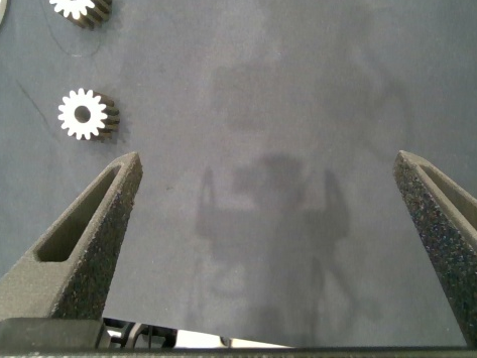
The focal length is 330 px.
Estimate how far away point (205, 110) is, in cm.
28.3
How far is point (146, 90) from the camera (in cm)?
28.5
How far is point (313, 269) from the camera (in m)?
0.28
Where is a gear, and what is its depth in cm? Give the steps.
Location: (88, 116)
Edges: (88, 90), (88, 139)
Size in the image = 139 − 90 = 49 px
Physical size ≈ 4.0 cm
Depth = focal length × physical size / size in the image = 330 × 4.0 / 49 = 26.9 cm
